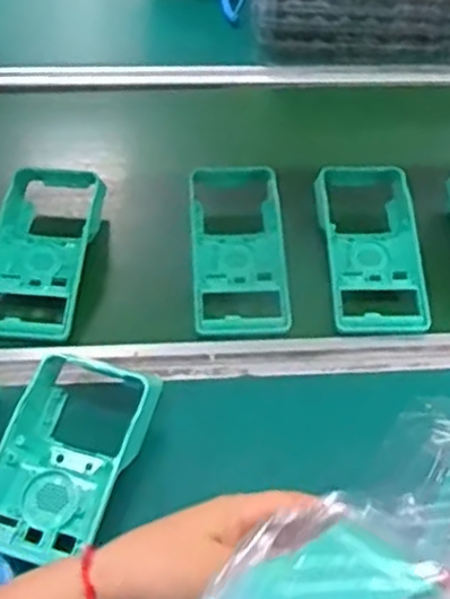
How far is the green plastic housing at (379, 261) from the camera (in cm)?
68.7
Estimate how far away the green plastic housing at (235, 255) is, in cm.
68.9
